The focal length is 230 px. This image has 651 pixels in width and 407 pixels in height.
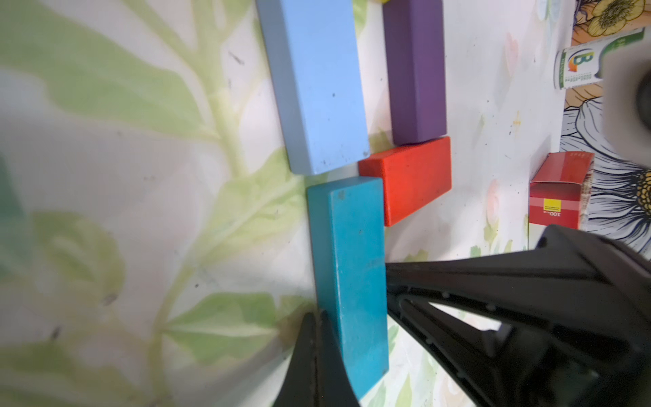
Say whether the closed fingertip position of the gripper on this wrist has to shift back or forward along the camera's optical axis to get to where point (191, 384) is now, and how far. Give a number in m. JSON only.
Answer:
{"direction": "back", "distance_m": 0.023}

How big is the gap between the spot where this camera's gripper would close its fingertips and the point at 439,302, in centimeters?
5.5

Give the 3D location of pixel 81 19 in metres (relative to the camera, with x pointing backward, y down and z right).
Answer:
(-0.051, -0.037, -0.053)

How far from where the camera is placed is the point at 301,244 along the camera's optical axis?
92 mm

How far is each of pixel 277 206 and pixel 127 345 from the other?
0.06m

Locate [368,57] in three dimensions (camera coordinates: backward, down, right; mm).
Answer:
(-105, -60, 23)

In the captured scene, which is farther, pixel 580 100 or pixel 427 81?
pixel 580 100

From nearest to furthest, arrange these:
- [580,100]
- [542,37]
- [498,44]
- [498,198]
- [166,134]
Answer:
[166,134] < [498,44] < [498,198] < [542,37] < [580,100]

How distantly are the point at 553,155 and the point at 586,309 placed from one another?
1.218 feet

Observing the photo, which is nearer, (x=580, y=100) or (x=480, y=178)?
(x=480, y=178)

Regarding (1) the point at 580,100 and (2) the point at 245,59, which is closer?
(2) the point at 245,59

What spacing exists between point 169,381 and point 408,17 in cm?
15.3

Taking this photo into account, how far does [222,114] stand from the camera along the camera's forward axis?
70mm

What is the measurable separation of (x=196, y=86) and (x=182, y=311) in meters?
0.06

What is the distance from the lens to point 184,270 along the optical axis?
6.8cm

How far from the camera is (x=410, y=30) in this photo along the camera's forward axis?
0.10 meters

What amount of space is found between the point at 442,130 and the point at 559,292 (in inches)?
3.10

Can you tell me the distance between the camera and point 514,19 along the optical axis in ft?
0.69

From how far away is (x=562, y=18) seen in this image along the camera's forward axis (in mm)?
315

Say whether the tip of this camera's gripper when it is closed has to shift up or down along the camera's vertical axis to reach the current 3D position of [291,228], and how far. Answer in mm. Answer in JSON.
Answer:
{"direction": "up", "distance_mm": 39}

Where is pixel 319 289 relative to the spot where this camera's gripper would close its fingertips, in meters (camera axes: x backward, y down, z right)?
(-0.002, -0.014, 0.000)

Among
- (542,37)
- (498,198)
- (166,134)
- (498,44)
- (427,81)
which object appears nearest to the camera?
(166,134)

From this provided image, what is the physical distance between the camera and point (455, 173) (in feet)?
0.55

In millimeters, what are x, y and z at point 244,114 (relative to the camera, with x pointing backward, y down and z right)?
(-74, -25, -24)

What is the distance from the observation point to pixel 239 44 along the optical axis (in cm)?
7.1

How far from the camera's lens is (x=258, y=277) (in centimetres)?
8.2

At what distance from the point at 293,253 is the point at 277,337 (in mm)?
31
